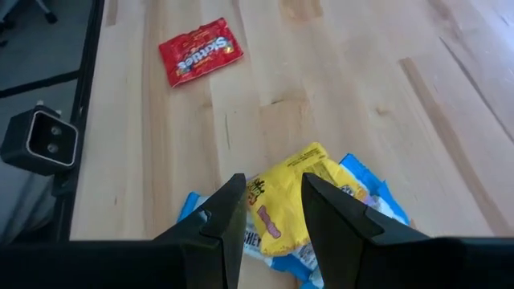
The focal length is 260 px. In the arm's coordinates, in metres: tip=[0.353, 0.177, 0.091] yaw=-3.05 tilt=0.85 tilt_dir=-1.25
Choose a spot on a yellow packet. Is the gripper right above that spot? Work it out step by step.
Yellow packet: at (287, 195)
Spot straight below the gripper: (298, 217)
Offset right in the image ≈ -0.007 m
Offset up in the image ≈ 0.014 m
Image right, in the arm's axes = (cos(yaw), sin(yaw)) = (cos(-3.05), sin(-3.05)) = (-0.996, -0.091)
Image up, in the arm's axes = (-sin(yaw), cos(yaw)) = (0.091, -0.996)
Move = offset right * image right + offset up * image up = -0.007 * (-0.996, -0.091) + 0.014 * (0.091, -0.996) = (0.008, -0.013) m
New position = tip + move = (0.353, 0.177) + (0.008, -0.013) = (0.361, 0.164) m
Length of the move = sqrt(0.008^2 + (-0.013)^2) = 0.015 m
Lined up (within 0.02 m)? 0.015 < 0.02, so yes
